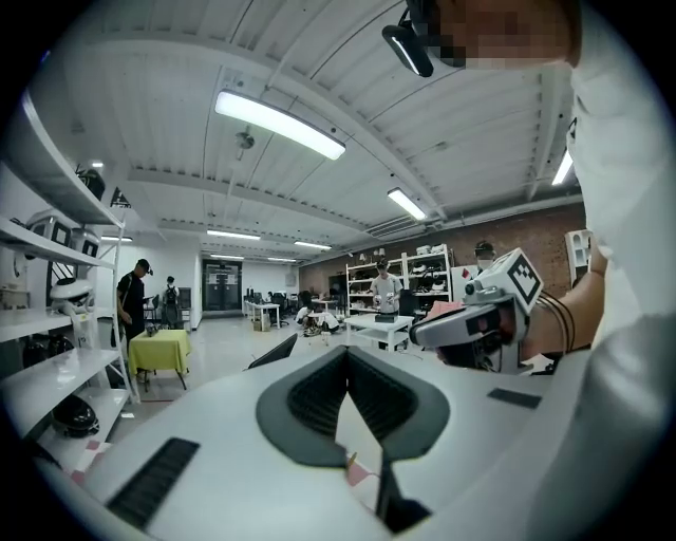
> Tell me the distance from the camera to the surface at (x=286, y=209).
2.77 m.
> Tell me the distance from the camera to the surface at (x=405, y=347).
2.81 m.
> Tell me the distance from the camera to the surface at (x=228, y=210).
2.85 m.
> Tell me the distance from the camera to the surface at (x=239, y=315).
5.22 m.
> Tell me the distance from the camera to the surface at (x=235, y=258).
5.02 m.
